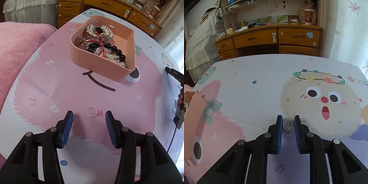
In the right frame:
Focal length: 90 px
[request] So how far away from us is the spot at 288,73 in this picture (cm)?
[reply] 20.4 cm.
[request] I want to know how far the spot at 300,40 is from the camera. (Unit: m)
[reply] 0.593 m.
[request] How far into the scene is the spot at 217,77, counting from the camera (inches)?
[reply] 10.1 in.
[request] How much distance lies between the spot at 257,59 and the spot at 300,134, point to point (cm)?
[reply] 27.3 cm.
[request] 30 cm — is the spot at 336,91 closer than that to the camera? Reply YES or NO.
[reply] YES.
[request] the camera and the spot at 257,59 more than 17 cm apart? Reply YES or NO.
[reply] YES.
